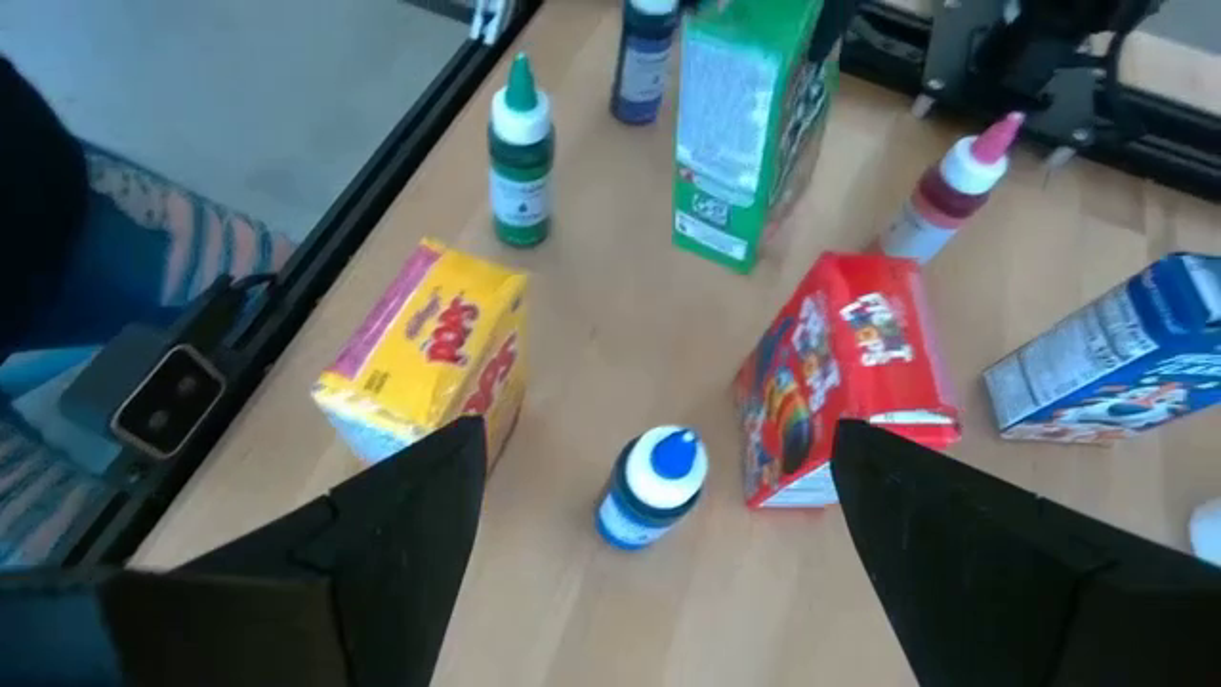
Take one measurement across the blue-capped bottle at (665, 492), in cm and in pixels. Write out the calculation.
Actual size ≈ 3.2 cm
Edge pixels: (614, 471), (695, 504)
Size in pixels = √((695 - 614)² + (504 - 471)²) = 87 px
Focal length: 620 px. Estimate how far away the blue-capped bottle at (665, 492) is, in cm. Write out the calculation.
Distance = focal length × actual size / size in pixels = 620 × 3.2 / 87 = 22.8 cm
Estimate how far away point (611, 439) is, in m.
0.32
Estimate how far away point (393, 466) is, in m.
0.08
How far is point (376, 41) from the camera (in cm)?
161.6
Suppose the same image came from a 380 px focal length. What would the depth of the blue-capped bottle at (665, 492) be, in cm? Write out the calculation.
Distance = focal length × actual size / size in pixels = 380 × 3.2 / 87 = 14.0 cm
